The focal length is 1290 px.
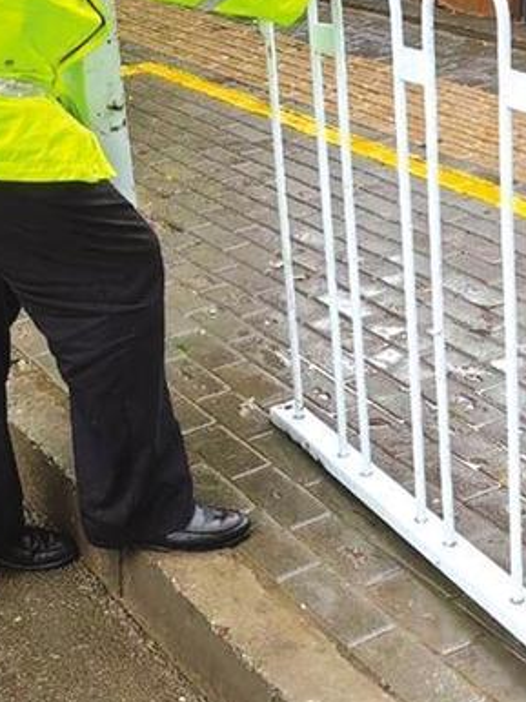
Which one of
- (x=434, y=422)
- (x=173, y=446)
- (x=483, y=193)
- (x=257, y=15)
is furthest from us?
(x=483, y=193)

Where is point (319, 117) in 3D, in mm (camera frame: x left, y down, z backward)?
(-120, -497, -2727)

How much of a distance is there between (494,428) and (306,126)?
3.01 meters

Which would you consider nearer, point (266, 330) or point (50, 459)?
point (50, 459)

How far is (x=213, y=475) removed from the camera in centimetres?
318

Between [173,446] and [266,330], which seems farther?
[266,330]

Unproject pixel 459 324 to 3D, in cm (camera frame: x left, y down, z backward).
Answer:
(-62, -9, -416)

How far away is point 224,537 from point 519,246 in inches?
89.7

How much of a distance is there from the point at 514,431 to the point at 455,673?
1.57 ft

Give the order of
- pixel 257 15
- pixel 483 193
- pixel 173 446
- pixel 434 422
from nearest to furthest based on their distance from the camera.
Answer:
pixel 257 15
pixel 173 446
pixel 434 422
pixel 483 193

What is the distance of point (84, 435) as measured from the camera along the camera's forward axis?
2.76m

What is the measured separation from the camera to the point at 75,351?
2604 mm

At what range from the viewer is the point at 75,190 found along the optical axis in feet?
8.08

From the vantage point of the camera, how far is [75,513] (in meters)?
3.16

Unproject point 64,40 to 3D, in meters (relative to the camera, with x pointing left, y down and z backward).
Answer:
(0.37, -0.59, -2.39)

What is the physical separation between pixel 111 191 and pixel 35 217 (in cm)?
18

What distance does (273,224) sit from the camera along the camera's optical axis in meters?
4.95

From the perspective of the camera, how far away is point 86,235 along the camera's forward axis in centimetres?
250

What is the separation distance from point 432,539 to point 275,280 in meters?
1.78

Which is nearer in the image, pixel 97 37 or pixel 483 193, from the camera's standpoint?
pixel 97 37

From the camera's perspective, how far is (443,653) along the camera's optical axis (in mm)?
2604

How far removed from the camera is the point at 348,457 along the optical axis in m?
3.09

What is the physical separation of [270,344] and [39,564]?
1.10m
